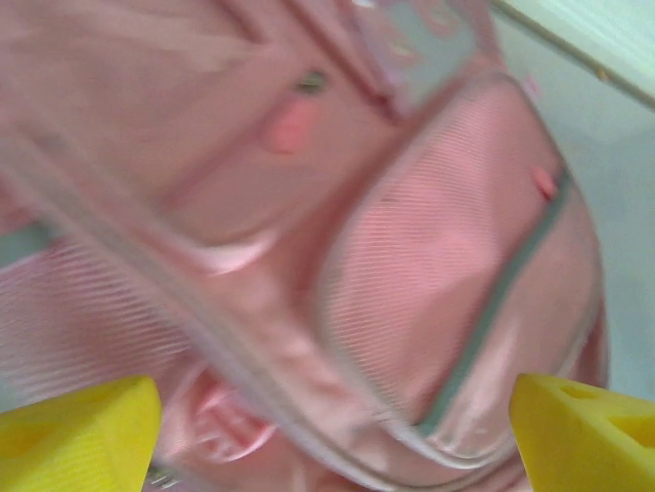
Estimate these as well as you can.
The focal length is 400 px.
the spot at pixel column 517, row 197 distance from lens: 25.5 cm
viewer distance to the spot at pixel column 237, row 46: 18.3 cm
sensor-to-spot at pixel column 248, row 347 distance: 15.6 cm
